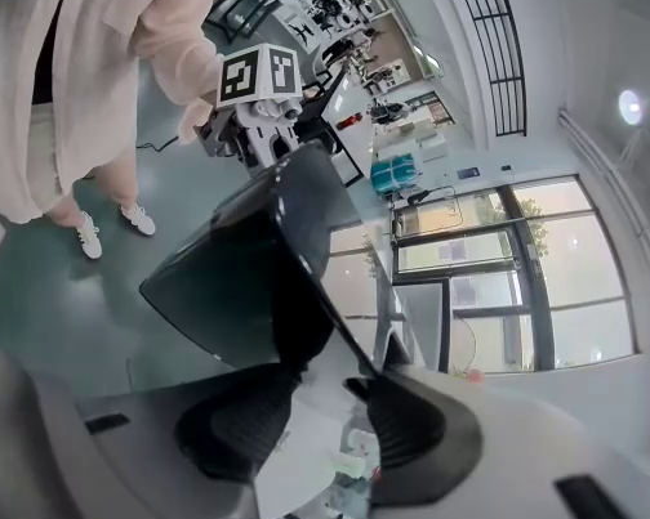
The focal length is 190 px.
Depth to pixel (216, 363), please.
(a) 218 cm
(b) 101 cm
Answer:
(b) 101 cm
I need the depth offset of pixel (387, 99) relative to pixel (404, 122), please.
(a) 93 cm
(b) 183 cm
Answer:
(b) 183 cm
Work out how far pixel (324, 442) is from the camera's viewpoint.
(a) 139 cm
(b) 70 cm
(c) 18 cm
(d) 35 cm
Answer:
(b) 70 cm
